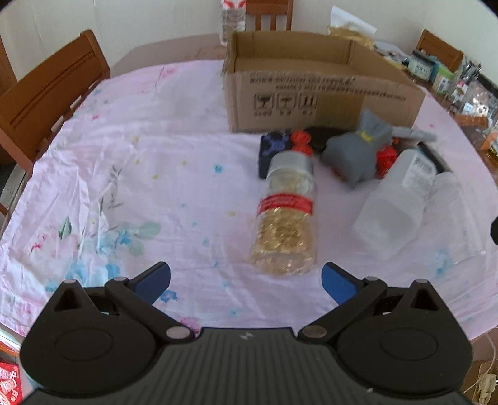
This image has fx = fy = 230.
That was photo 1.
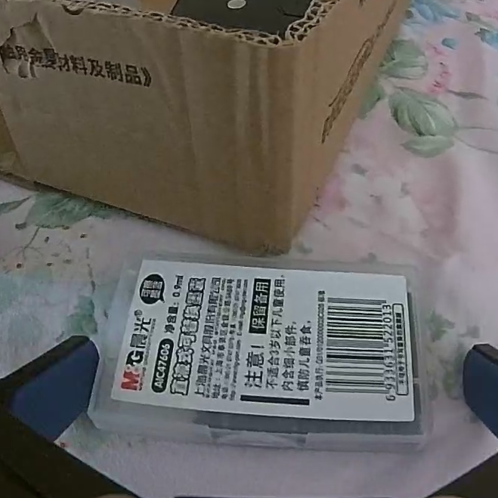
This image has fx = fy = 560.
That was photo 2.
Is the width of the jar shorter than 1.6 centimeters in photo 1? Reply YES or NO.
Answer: NO
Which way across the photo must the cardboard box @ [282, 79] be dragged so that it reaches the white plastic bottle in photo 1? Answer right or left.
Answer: right
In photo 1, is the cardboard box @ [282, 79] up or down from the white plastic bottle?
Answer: up
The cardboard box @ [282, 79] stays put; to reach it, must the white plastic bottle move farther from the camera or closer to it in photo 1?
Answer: farther
